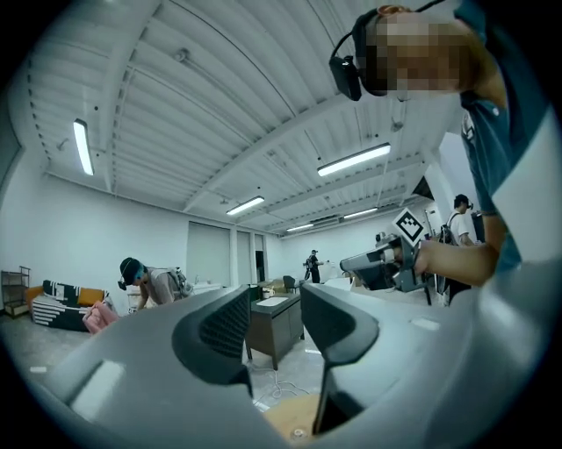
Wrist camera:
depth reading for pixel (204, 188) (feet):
8.0
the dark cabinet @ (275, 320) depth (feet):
4.1
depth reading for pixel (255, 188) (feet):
9.6
